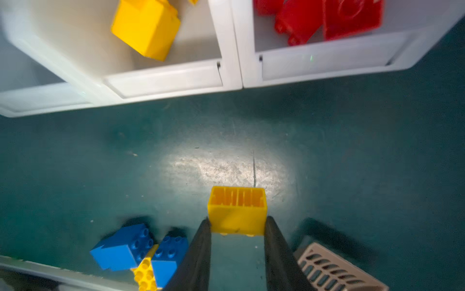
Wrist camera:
What would you say the width of the yellow lego near (236, 206) is (cm)? No need to be exact. Use a full sentence.

The width of the yellow lego near (236, 206) is 3 cm.

Depth to the yellow lego near (236, 206), please. Report lengths in cm. No need to be exact. Use a full sentence.

The depth of the yellow lego near (236, 206) is 9 cm.

